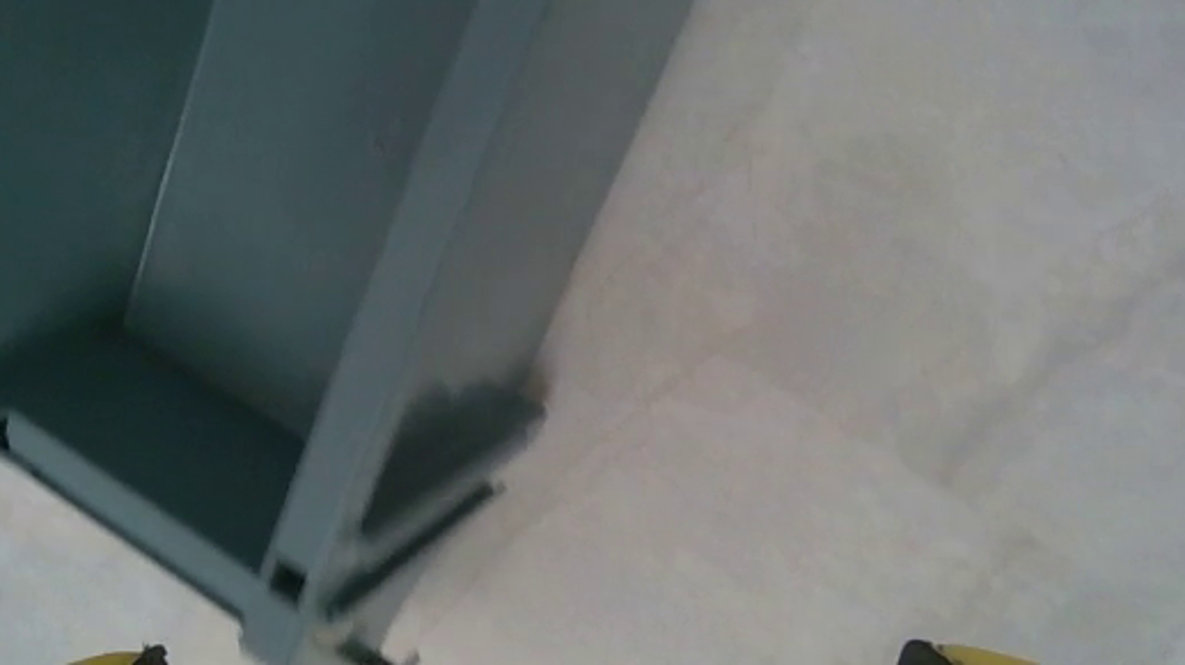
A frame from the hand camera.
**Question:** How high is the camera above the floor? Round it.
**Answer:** 23 cm

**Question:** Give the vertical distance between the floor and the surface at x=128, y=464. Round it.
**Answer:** 5 cm

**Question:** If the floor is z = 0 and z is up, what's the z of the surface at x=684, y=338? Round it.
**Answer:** 0 cm

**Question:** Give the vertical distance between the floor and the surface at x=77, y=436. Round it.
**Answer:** 5 cm

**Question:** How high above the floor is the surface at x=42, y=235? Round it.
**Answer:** 4 cm

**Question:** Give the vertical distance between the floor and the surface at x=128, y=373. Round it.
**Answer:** 2 cm

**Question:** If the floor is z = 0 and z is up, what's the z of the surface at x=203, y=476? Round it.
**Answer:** 4 cm

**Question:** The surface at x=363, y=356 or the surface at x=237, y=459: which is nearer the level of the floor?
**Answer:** The surface at x=237, y=459

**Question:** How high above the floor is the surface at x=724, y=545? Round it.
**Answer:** 0 cm

